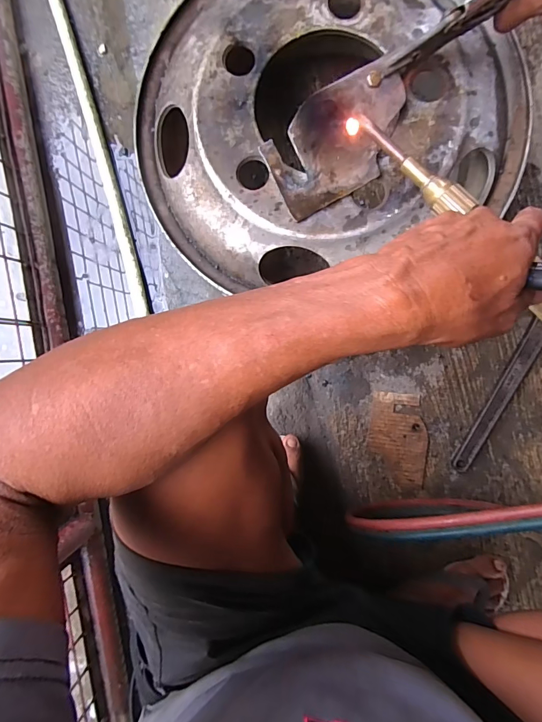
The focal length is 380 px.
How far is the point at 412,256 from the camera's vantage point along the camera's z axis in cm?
20.2

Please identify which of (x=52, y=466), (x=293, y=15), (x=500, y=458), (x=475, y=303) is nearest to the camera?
(x=52, y=466)

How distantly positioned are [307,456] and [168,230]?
39.8 cm

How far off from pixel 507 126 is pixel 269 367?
439mm

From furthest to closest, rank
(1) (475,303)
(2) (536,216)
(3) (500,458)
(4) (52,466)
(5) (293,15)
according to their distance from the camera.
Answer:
(3) (500,458), (5) (293,15), (2) (536,216), (1) (475,303), (4) (52,466)

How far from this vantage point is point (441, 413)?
0.599 metres

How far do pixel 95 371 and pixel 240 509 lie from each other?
14.2 cm

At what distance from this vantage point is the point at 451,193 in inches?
11.36

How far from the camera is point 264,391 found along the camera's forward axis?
193 millimetres

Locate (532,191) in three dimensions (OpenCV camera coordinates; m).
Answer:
(0.394, -0.255, 0.570)

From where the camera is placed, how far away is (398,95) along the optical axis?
0.362m

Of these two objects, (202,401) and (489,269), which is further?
(489,269)

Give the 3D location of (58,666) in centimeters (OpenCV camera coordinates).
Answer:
(-8.7, 12.5, 15.5)

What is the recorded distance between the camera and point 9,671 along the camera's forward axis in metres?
0.138

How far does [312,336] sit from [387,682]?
0.263 metres

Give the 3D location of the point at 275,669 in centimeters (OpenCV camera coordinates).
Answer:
(0.3, 21.1, 25.9)

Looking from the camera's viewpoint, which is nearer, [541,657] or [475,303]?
[475,303]

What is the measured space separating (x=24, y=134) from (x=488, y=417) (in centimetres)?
86.8

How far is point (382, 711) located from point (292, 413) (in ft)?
1.298

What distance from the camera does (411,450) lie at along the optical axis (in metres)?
0.604

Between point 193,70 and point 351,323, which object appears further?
point 193,70

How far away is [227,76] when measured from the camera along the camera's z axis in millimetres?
399

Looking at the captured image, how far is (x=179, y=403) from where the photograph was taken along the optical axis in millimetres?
179
